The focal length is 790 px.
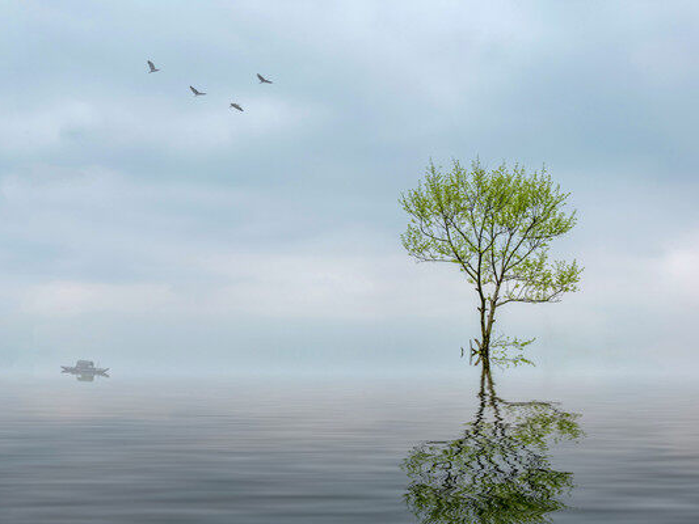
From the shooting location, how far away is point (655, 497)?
12.5 meters

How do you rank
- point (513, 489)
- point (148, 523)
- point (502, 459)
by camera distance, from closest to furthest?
point (148, 523) → point (513, 489) → point (502, 459)

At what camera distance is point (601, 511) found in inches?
441

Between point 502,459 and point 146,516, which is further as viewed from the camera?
point 502,459

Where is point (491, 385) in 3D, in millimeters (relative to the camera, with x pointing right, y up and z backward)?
(10728, -9381, -59032)

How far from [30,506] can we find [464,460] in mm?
8383

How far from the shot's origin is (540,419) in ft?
91.0

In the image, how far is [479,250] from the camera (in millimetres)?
59878

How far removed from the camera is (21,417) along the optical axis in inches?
1347

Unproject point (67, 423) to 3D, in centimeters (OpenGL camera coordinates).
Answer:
(-1066, -613, -3022)

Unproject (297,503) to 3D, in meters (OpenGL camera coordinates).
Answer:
(-0.80, -3.70, -12.05)

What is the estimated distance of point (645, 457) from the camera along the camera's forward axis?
17.7 m

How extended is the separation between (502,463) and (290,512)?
613cm

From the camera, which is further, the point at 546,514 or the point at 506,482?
the point at 506,482

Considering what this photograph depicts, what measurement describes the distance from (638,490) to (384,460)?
18.8 ft

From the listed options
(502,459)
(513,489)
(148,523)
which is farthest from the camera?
(502,459)

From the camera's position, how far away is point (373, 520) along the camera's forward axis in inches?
416

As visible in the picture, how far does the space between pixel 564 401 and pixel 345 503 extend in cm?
3467

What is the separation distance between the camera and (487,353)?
61124 mm

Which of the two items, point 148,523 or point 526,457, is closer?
point 148,523

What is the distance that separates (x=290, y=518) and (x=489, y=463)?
20.5ft

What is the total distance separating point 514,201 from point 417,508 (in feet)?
166

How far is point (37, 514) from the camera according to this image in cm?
1136
